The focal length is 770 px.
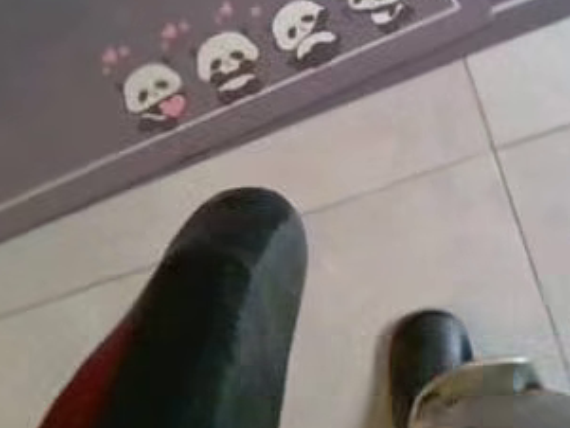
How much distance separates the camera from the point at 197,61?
660 mm

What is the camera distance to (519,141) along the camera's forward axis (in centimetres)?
63.6

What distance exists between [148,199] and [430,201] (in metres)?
0.237

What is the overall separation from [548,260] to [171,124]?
0.339 metres

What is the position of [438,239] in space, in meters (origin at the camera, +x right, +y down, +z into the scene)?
(0.130, 0.022, 0.643)

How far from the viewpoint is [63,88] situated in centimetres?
67.4

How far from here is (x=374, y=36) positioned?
0.644 m

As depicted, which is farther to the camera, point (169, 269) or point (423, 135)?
point (423, 135)

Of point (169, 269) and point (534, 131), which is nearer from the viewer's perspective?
point (169, 269)

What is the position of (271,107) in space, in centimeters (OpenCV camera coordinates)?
(-1.0, -9.0, 65.4)

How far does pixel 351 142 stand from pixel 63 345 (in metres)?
0.296

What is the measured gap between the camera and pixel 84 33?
0.671 meters

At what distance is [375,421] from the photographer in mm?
648

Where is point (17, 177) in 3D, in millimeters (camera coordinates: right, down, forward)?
(-221, -32, 683)

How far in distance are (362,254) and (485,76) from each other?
185 millimetres

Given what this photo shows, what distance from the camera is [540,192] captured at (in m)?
0.635

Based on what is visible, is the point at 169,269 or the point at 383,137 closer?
the point at 169,269

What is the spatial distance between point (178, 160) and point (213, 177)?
3.2 cm

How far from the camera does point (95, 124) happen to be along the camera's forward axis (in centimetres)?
67.2

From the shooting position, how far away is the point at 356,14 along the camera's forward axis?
0.645m

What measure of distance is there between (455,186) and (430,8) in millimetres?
153
